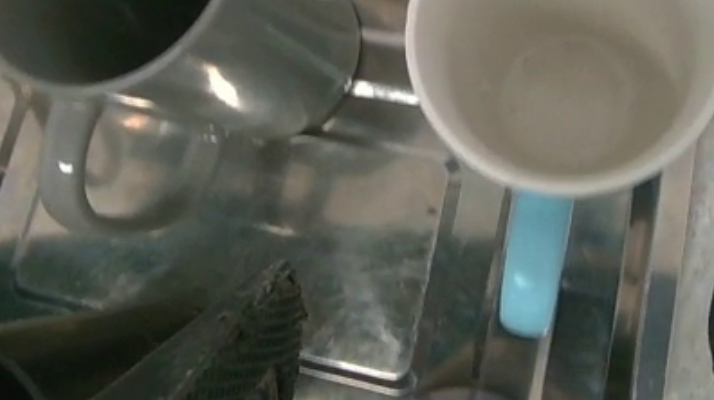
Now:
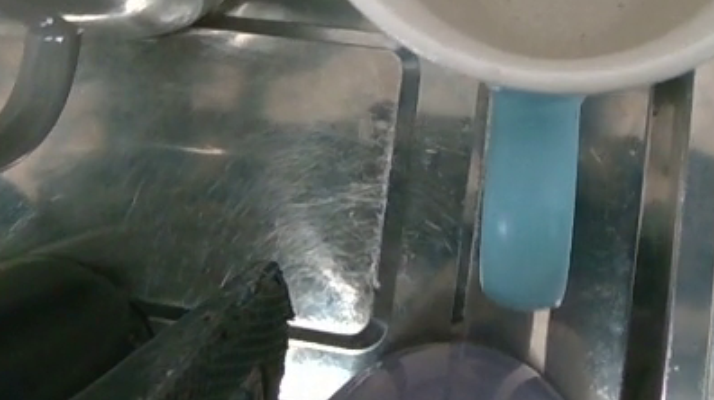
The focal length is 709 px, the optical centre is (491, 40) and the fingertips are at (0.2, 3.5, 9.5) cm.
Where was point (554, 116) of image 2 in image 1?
[553, 217]
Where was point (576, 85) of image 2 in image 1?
[571, 191]
